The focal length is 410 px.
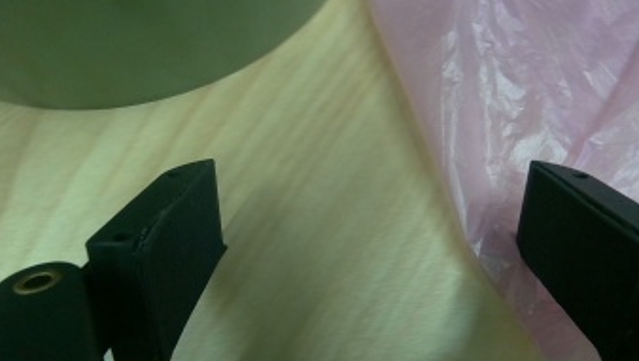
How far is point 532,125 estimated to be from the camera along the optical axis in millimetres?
115

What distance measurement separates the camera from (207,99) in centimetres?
12.2

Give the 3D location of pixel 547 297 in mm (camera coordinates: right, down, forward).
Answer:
(55, 28, 96)

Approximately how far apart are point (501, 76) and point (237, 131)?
8.1cm

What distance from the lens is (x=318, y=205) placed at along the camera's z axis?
0.11m

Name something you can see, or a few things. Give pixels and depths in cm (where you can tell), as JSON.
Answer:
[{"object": "bag", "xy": [588, 97], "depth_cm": 11.8}, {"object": "bucket", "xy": [114, 19]}]

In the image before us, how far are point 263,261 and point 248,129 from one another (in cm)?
3.8

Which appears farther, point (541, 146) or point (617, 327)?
point (541, 146)

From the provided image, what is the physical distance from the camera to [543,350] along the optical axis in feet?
0.30

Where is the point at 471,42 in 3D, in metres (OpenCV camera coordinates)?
(0.048, -0.044, 0.128)

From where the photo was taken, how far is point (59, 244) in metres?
0.11

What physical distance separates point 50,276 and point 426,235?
7.9 centimetres

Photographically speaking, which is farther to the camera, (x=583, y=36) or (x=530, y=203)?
(x=583, y=36)

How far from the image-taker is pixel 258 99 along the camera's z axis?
122 mm

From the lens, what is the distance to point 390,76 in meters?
0.12

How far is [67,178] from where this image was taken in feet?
0.37

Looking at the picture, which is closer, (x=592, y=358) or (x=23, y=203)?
(x=592, y=358)

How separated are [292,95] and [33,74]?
67 mm
